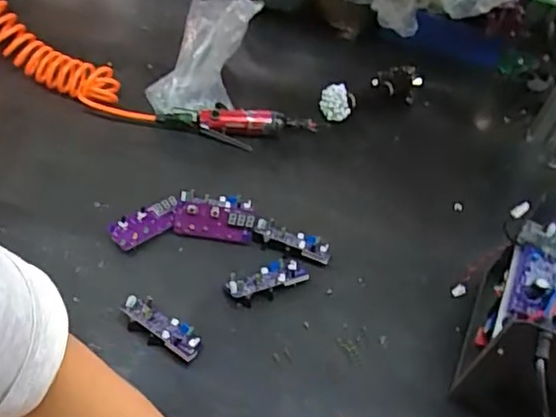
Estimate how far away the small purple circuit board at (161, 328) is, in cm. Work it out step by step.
Endpoints: (125, 300), (199, 352)
Real size ≈ 11.8 cm
Size in pixels = √((199 − 125)² + (352 − 300)²) = 90 px
Focal length ≈ 600 px
Depth = focal length × real size / size in pixels = 600 × 11.8 / 90 = 78.7 cm
